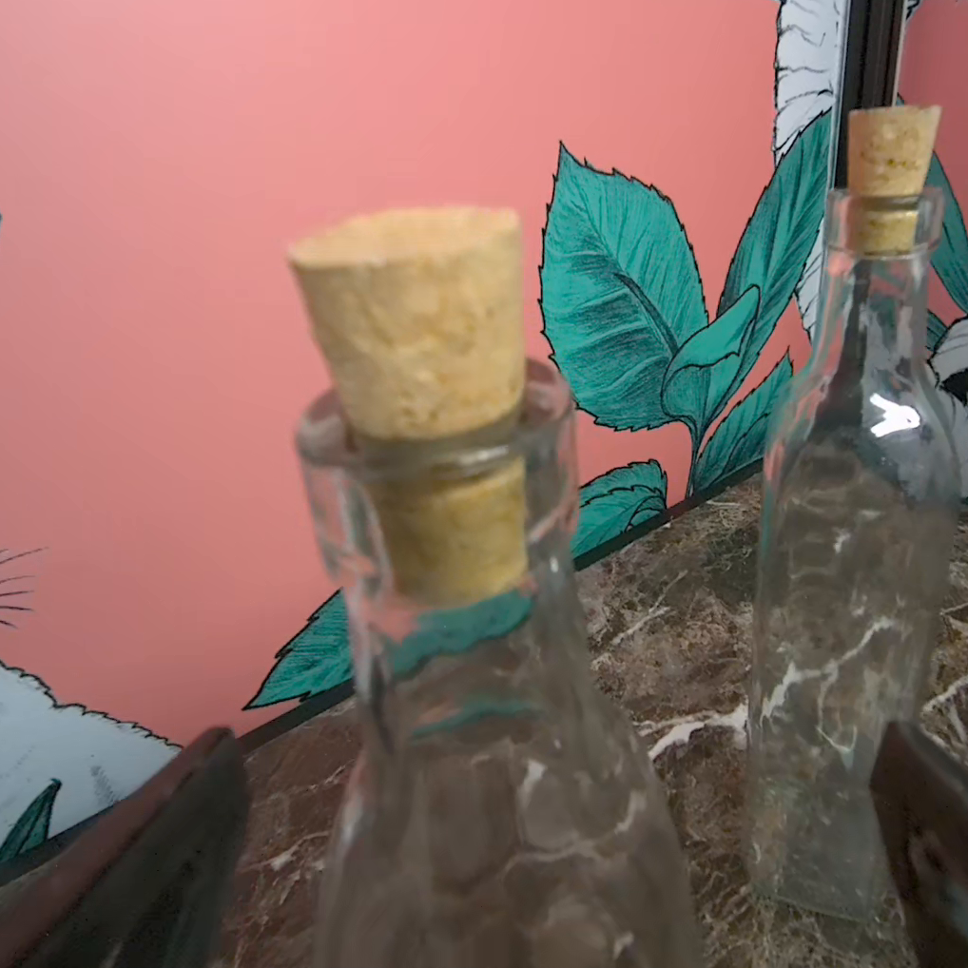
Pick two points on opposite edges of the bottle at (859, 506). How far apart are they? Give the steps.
Actual size ≈ 26.9 cm
Endpoints: (828, 913), (890, 108)
Apparent size = √((890 - 828)² + (913 - 108)²) = 807 px
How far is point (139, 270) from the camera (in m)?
0.296
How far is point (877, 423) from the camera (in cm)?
18.5
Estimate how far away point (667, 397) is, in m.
0.523
